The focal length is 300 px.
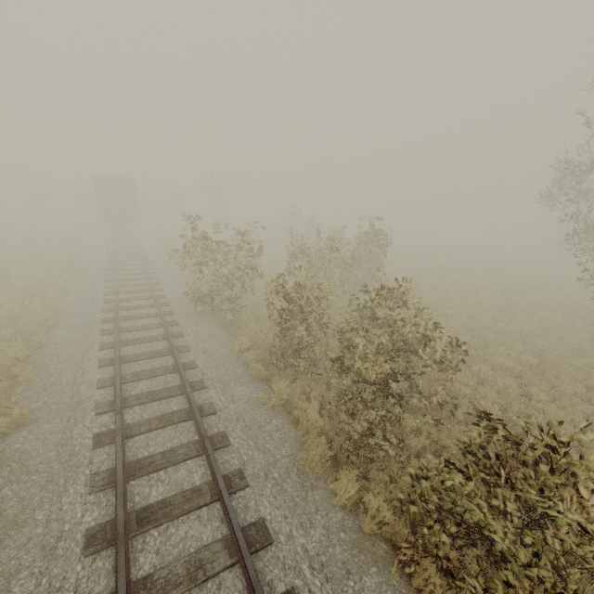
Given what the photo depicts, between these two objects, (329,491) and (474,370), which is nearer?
(329,491)

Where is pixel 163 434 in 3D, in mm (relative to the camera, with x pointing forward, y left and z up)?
(6410, 2875, -2975)

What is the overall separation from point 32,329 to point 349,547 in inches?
460

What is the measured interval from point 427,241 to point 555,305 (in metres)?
26.0

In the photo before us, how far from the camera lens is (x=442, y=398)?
8398 mm

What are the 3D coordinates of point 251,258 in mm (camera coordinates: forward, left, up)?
(12289, 1863, 1594)

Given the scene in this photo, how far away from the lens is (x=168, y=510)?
4910 millimetres

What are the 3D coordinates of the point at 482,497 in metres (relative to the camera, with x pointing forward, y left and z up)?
(4.01, -2.50, -2.71)

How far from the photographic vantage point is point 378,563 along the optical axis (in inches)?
184

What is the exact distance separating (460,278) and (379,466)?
20745 millimetres

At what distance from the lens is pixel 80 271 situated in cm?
1677

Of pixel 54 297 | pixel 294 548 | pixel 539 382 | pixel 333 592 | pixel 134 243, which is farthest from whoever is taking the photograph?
pixel 134 243

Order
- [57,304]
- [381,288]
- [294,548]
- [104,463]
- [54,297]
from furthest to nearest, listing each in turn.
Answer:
[54,297], [57,304], [381,288], [104,463], [294,548]

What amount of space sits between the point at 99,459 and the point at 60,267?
16832 millimetres

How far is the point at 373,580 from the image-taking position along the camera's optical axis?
4422 mm

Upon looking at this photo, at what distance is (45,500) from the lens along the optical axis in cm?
508

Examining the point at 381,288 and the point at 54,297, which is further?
the point at 54,297

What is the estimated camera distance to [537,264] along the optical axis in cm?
3309

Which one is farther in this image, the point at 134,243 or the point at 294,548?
the point at 134,243

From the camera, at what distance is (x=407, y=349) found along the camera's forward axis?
8.19 meters

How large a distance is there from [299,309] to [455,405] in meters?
5.00

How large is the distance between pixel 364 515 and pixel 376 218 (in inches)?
590
